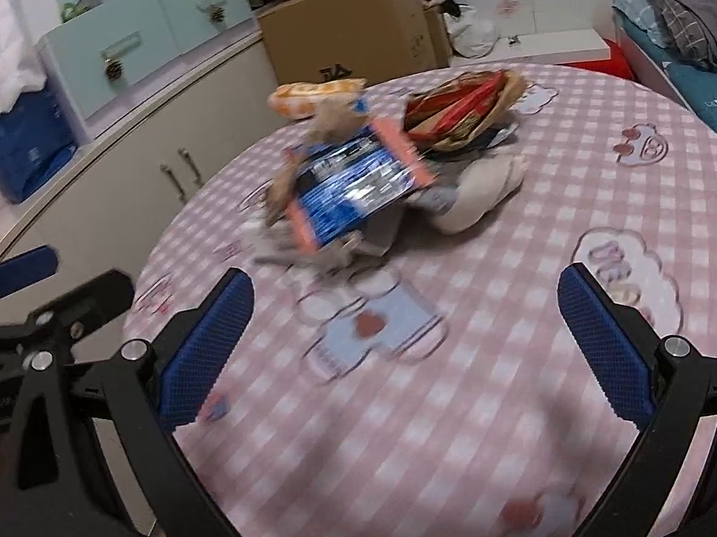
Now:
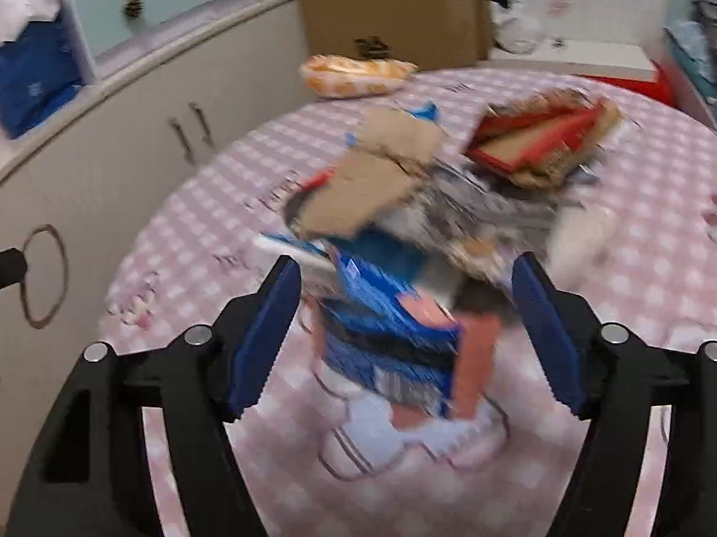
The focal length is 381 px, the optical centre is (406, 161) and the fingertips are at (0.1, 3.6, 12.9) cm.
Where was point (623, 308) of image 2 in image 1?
[536, 227]
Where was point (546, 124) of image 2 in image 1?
[460, 100]
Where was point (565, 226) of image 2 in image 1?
[472, 171]
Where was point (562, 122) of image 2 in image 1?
[472, 95]
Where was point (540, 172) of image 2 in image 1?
[458, 137]
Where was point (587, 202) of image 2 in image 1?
[503, 154]
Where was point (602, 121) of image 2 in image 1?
[508, 88]
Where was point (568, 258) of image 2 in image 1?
[473, 194]
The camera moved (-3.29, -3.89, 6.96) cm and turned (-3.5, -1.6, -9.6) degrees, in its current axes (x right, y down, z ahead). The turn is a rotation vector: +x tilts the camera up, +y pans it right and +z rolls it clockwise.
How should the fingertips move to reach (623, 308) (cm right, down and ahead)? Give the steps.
Same point in image 1: (536, 227)
Lens distortion: too large to triangulate
Estimated depth ≈ 17.7 cm
Right of the camera ≈ 12.2 cm
Down from the camera ≈ 8.3 cm
Offset = (right, down, depth) - fingertips = (12.2, 8.3, 17.7) - (0.1, 3.6, 12.9) = (12.1, 4.7, 4.8) cm
Between the fingers? no
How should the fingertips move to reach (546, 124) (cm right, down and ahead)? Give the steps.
Same point in image 1: (460, 100)
Lens distortion: too large to triangulate
Estimated depth ≈ 25.5 cm
Right of the camera ≈ 9.9 cm
Down from the camera ≈ -2.6 cm
Offset = (right, down, depth) - fingertips = (9.9, -2.6, 25.5) - (0.1, 3.6, 12.9) = (9.8, -6.2, 12.6) cm
Between the fingers? no
